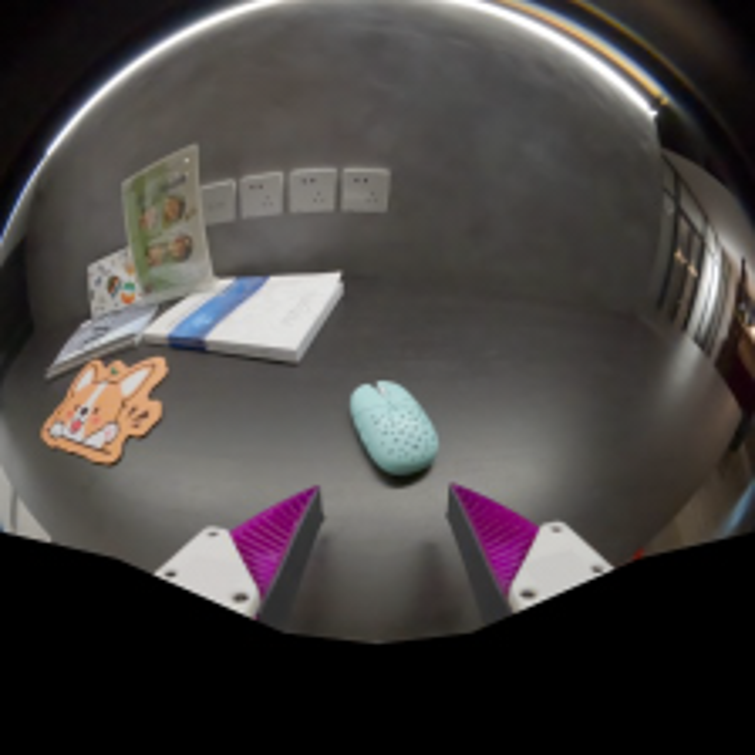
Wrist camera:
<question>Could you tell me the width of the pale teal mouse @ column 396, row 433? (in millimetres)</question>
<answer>That'd be about 55 millimetres.</answer>
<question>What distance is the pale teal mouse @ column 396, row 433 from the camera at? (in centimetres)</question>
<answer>The depth is 23.4 centimetres.</answer>
